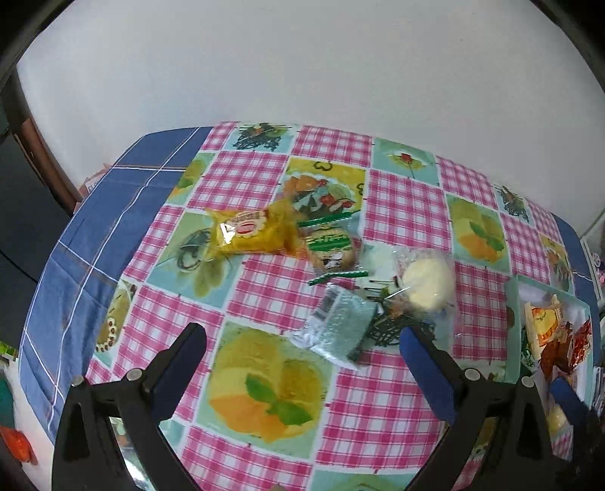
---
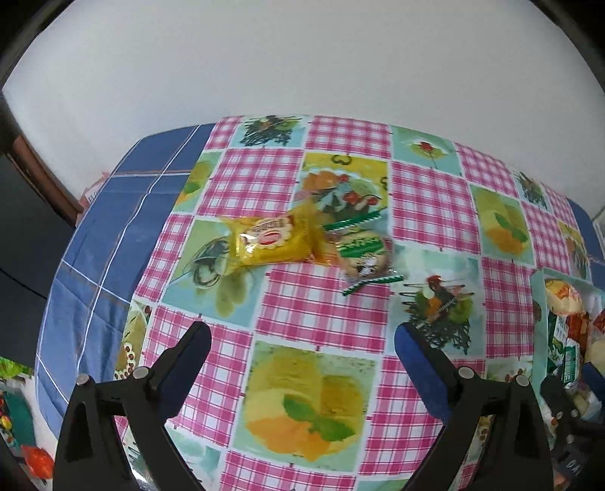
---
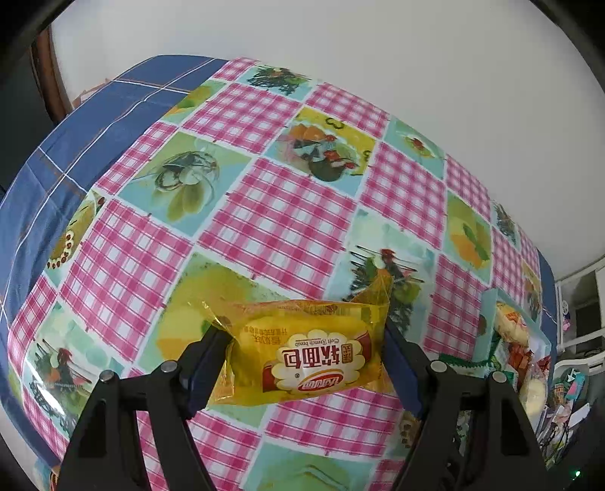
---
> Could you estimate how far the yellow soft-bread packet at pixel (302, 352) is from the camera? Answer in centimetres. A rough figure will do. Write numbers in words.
nine centimetres
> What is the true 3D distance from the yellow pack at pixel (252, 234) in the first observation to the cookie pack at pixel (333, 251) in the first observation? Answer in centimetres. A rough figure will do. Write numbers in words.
nine centimetres
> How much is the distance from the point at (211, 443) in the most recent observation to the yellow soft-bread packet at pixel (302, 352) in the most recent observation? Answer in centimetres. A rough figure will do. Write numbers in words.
fourteen centimetres
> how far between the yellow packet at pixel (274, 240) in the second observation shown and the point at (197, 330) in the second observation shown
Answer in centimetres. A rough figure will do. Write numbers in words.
thirteen centimetres
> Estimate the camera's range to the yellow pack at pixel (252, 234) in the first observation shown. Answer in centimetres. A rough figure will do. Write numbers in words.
twenty-three centimetres
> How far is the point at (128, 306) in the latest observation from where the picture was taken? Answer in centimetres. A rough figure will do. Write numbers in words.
sixteen centimetres
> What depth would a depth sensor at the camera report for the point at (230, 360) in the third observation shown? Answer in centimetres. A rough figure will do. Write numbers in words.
nine centimetres
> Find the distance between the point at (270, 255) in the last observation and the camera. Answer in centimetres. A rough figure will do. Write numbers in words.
twenty-one centimetres
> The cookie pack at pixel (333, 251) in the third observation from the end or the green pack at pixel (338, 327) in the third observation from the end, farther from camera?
the cookie pack
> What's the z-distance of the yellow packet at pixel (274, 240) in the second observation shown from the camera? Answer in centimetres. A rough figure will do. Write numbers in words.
twenty-one centimetres
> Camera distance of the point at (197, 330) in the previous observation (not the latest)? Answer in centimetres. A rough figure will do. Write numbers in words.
nine centimetres
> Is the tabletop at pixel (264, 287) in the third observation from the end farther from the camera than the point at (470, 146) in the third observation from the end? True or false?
false
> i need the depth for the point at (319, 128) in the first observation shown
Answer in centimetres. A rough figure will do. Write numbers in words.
thirty-six centimetres
